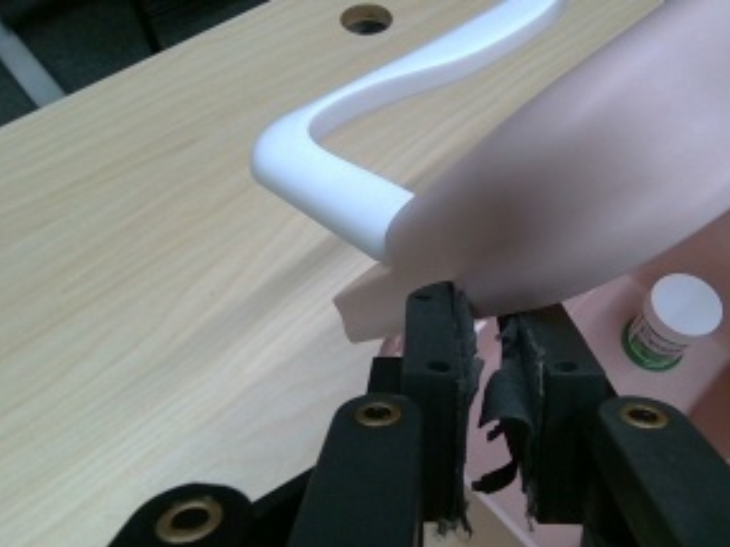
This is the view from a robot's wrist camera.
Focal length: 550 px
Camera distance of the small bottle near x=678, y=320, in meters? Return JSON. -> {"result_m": 0.304}
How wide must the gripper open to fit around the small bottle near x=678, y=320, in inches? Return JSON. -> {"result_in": 1.3}
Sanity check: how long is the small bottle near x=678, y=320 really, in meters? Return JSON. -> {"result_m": 0.064}
